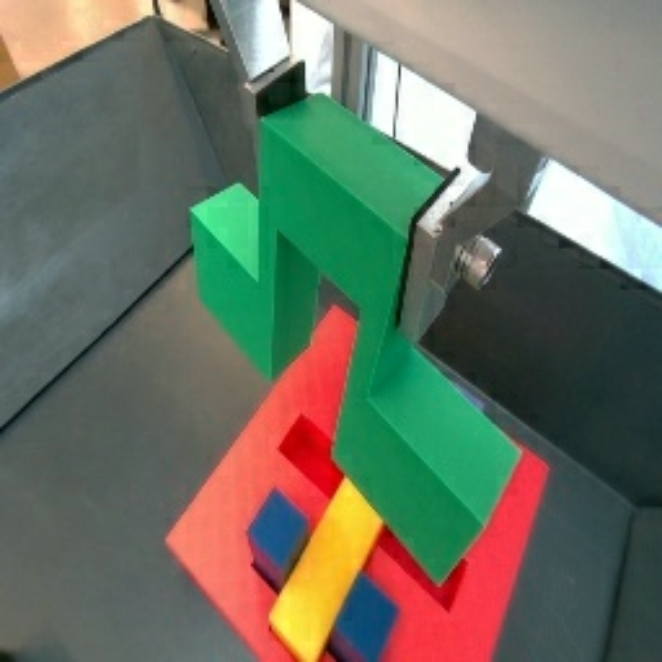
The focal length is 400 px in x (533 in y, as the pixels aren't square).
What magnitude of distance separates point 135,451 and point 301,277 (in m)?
0.306

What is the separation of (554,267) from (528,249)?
0.025 m

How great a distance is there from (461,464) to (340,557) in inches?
6.71

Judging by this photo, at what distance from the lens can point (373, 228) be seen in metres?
0.117

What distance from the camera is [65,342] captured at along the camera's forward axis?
0.440 metres

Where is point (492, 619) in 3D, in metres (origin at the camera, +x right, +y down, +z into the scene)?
(0.124, 0.159, 0.292)

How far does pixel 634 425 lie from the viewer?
0.362 metres

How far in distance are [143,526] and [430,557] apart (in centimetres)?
30.4

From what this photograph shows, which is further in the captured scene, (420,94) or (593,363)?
(420,94)

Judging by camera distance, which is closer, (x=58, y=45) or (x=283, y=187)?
(x=283, y=187)

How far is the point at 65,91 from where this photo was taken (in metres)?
0.454

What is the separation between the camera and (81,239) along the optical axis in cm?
45.6

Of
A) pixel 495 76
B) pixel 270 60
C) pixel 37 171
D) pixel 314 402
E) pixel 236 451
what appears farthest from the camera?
pixel 37 171

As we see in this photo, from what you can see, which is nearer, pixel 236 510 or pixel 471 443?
pixel 471 443

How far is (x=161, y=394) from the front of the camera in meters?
0.433

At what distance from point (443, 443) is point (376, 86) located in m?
0.433

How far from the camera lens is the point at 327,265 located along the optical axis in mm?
138

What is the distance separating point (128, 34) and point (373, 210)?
20.68 inches

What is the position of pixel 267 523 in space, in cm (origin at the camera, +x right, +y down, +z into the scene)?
(-3.7, 9.6, 26.7)

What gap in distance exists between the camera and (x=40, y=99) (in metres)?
0.440

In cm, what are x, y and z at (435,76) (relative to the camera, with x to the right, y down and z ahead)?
(2.1, -3.6, 7.5)

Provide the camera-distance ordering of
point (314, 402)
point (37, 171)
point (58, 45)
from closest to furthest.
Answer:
point (314, 402), point (37, 171), point (58, 45)

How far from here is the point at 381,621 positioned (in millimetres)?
241
